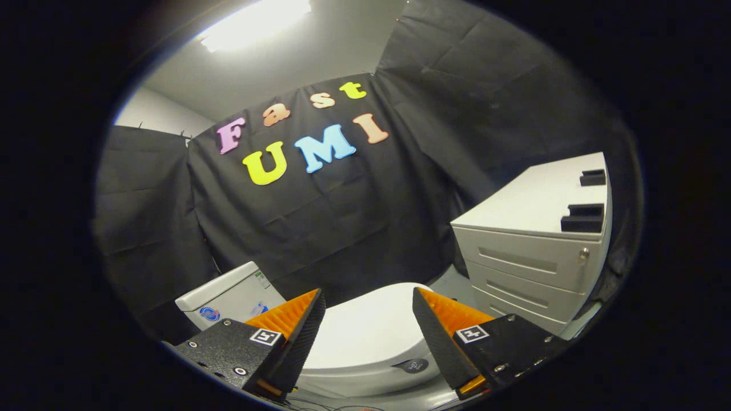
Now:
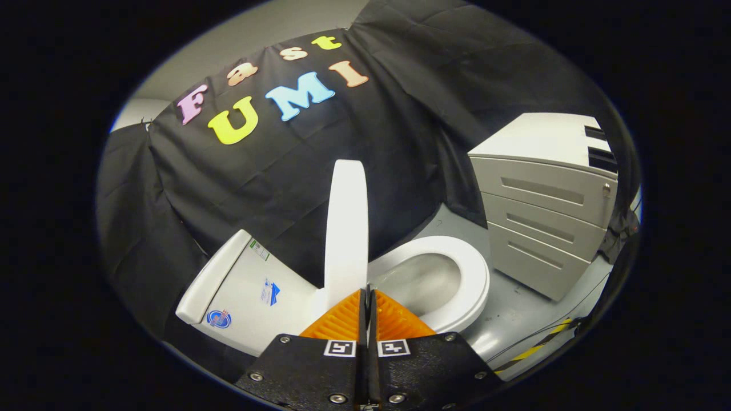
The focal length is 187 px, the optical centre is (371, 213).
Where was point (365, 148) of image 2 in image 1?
[379, 207]
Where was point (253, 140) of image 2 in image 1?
[280, 185]
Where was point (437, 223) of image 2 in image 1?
[441, 283]
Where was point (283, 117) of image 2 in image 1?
[308, 169]
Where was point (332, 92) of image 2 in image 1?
[353, 149]
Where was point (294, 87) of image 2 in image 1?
[320, 139]
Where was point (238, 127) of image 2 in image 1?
[268, 170]
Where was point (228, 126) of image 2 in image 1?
[260, 167]
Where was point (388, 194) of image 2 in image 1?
[396, 252]
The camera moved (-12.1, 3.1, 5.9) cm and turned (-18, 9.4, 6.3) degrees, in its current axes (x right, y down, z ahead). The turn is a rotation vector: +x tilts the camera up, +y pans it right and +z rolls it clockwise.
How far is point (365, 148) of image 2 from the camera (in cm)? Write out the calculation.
Same point in image 1: (379, 207)
Lens distortion: too large to triangulate
Depth by eye ≈ 100.8 cm
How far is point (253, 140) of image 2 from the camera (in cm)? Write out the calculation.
Same point in image 1: (280, 185)
Lens distortion: too large to triangulate
Depth by eye ≈ 78.9 cm
